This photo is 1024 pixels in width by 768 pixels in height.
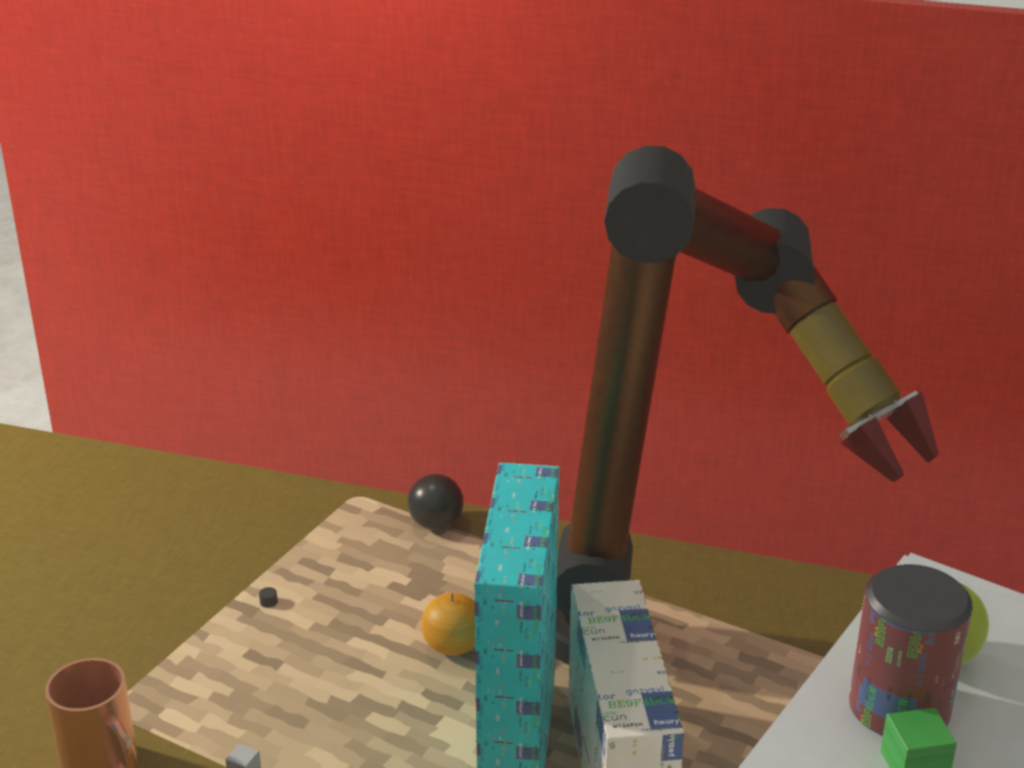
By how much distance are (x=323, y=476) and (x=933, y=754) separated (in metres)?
1.248

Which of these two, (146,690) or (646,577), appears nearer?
(146,690)

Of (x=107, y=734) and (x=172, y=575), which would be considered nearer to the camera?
(x=107, y=734)

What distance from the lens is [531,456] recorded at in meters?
2.047

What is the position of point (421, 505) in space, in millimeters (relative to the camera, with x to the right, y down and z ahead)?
(-105, 141, 1780)

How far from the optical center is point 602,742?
1.337 m

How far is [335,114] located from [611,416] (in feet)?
2.055

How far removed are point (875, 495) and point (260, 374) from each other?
83.7 cm

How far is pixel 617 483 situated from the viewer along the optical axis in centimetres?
150.8

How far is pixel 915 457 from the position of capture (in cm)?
188.3

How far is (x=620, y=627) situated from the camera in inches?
56.40

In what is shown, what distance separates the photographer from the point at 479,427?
2.048 metres

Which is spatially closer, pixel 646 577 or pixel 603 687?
pixel 603 687

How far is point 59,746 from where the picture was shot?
1440mm

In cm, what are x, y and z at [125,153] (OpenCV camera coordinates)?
(-50.2, -29.9, 199.0)

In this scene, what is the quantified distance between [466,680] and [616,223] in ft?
1.739

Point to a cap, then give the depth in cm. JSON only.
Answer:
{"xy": [268, 597], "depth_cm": 168.8}

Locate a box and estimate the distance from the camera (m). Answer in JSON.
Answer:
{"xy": [517, 618], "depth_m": 1.310}

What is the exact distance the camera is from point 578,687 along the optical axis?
147.8 cm
